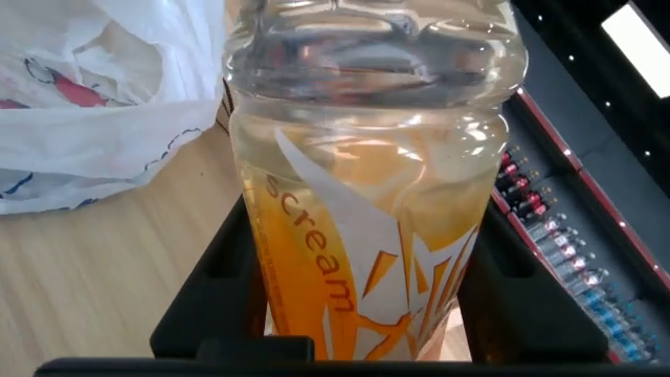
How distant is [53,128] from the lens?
20.6cm

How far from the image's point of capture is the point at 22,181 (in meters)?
0.193

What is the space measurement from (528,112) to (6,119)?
209.3cm

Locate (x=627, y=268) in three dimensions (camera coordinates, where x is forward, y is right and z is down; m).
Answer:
(1.808, 1.548, 0.411)

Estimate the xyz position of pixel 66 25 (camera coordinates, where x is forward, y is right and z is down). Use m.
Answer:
(0.297, -0.237, -0.146)

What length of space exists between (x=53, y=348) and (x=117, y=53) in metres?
0.294

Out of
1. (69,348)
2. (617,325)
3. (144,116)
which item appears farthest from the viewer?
(617,325)

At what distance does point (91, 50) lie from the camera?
32.5 cm

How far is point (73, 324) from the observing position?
16.3 centimetres

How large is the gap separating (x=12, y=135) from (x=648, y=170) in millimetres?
2380

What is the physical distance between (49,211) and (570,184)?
2.179m

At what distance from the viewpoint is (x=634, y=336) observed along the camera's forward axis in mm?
1696

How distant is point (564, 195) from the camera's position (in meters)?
1.860

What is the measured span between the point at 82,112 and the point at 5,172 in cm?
5.2

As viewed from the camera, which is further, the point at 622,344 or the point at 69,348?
the point at 622,344

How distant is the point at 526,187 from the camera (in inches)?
71.53

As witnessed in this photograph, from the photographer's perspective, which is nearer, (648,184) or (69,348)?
(69,348)

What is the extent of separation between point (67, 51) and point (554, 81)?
7.082 feet

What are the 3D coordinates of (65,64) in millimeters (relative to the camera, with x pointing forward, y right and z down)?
(288, -231, -108)

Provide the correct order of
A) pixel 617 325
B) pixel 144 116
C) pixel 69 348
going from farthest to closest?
1. pixel 617 325
2. pixel 144 116
3. pixel 69 348

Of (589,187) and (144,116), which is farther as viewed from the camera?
(589,187)

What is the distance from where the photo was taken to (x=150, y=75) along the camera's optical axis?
334 millimetres

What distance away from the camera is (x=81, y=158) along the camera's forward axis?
21.5 cm
